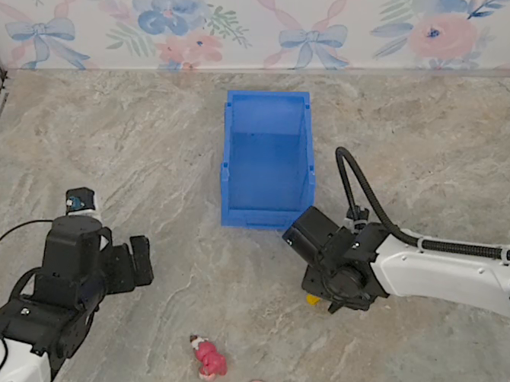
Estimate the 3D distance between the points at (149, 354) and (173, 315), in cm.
6.8
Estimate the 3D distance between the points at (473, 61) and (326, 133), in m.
0.389
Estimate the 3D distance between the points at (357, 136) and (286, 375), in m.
0.478
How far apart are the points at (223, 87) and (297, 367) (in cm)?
58.3
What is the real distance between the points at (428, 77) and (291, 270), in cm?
55.1
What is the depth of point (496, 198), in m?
1.034
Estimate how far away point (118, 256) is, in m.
0.751
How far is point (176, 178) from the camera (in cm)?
105.9
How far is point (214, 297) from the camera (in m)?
0.917
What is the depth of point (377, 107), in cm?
116.9
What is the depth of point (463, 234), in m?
0.987
